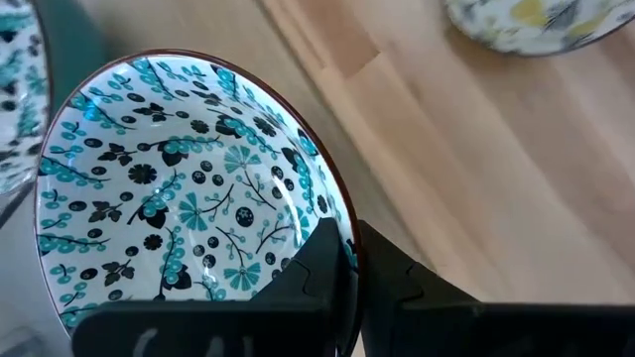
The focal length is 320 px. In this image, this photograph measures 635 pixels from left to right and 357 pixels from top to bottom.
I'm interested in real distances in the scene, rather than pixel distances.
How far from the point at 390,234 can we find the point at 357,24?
0.181m

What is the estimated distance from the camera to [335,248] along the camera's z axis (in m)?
0.081

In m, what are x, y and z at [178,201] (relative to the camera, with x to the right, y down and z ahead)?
(-0.073, 0.011, 0.165)

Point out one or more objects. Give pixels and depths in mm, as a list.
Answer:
- floral bowl (179, 193): 164 mm

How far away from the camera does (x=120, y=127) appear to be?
0.143 meters

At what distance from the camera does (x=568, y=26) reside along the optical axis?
192mm

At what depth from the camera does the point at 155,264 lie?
0.533ft

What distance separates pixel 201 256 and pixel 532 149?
23.8cm

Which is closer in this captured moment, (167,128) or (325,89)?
(167,128)

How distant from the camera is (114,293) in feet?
0.504

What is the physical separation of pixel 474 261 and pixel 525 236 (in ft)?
0.142

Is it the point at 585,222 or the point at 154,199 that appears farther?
the point at 585,222

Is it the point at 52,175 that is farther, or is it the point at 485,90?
the point at 485,90

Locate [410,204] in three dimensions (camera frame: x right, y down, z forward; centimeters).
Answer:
(7.8, 2.0, 27.7)

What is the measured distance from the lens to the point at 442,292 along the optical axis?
0.061 meters

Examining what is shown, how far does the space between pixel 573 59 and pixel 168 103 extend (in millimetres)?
255

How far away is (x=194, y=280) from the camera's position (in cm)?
16.3

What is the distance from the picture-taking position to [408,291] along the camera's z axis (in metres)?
0.062
